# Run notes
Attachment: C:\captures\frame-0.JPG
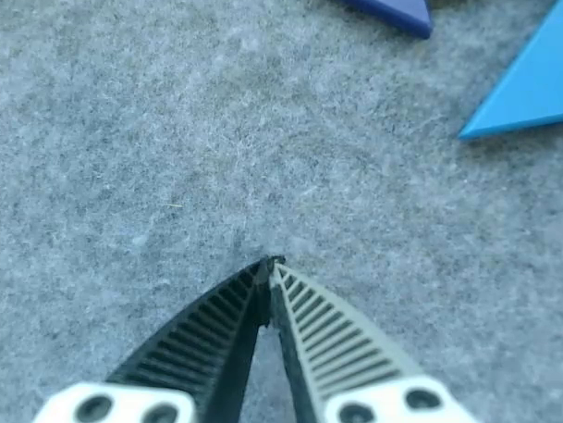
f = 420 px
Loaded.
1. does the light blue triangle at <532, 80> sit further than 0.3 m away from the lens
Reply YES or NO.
NO
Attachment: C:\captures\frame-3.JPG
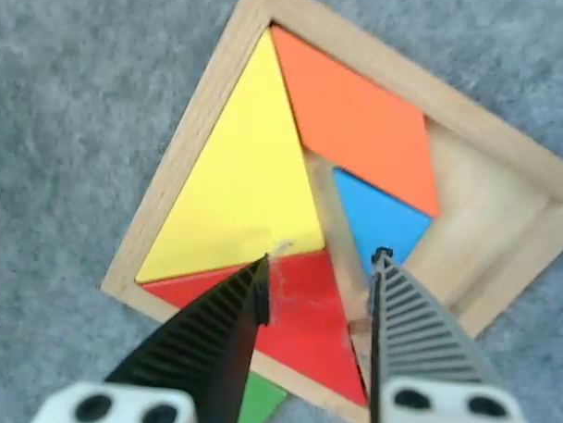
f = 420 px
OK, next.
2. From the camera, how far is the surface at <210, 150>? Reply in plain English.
It's roughly 0.133 m from the lens.
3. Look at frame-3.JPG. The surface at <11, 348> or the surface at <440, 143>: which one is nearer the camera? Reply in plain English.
I'd say the surface at <440, 143>.
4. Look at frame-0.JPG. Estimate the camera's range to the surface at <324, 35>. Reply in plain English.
The surface at <324, 35> sits about 0.139 m away.
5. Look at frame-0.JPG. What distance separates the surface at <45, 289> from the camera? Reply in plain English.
Close to 0.157 m.
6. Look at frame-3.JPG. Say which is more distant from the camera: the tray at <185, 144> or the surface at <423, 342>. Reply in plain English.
the tray at <185, 144>
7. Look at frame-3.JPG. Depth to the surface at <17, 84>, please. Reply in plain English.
Roughly 0.142 m.
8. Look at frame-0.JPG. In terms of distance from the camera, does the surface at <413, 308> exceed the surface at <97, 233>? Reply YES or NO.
NO
